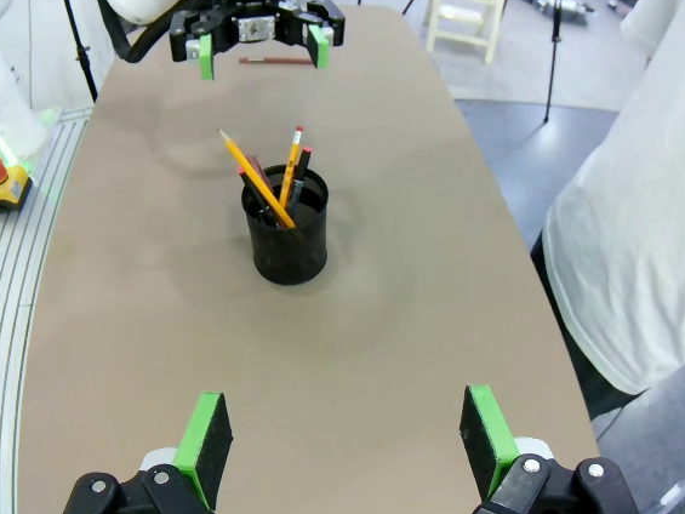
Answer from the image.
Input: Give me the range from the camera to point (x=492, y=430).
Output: 10.4 cm.
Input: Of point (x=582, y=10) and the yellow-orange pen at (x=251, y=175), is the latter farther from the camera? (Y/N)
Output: N.
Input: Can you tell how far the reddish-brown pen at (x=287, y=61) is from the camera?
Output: 72.0 cm.
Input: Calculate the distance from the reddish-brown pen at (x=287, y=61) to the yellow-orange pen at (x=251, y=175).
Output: 42.2 cm.
